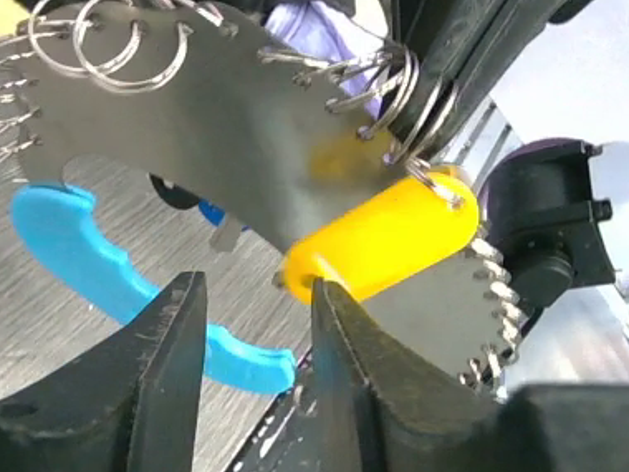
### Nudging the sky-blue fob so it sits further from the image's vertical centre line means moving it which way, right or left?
left

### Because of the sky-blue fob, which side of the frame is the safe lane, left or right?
right

